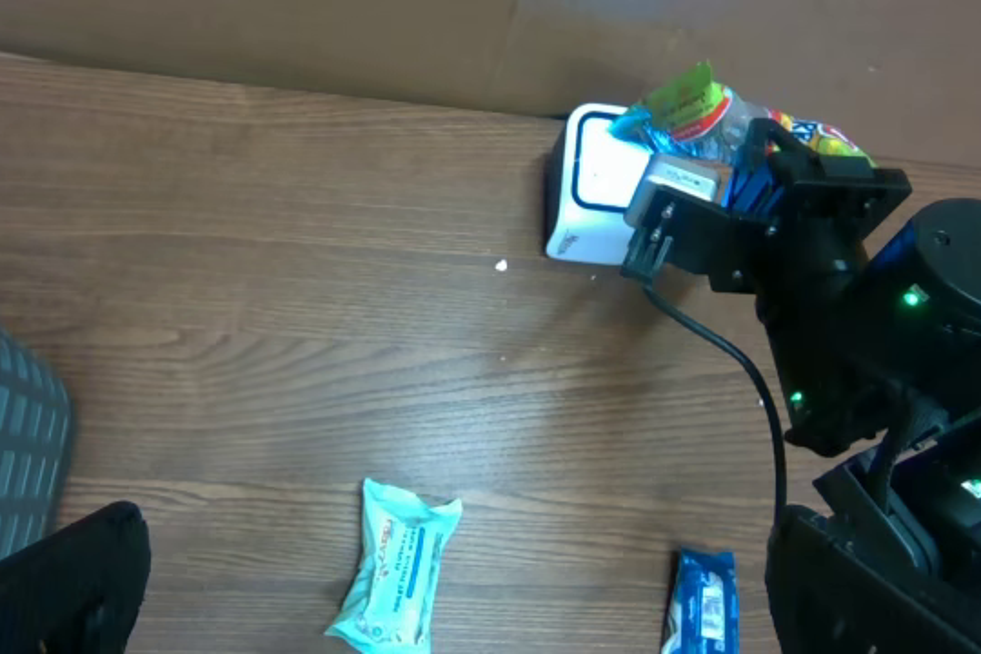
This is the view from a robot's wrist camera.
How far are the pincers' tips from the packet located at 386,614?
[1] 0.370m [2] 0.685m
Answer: 1
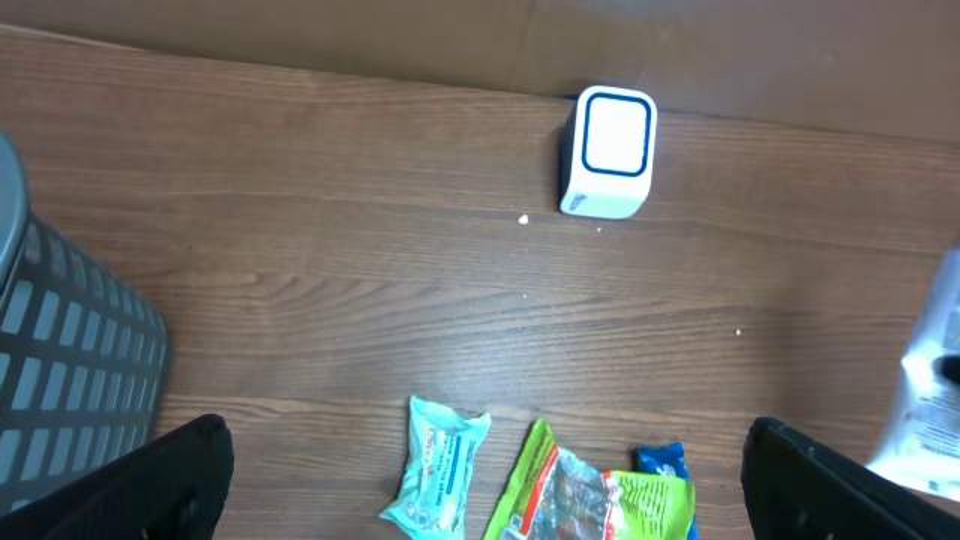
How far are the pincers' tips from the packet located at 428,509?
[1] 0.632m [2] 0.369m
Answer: 2
